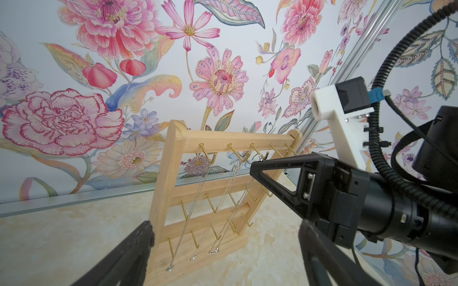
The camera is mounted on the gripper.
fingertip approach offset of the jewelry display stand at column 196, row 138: 92 mm
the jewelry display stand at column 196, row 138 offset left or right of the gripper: left 33 mm
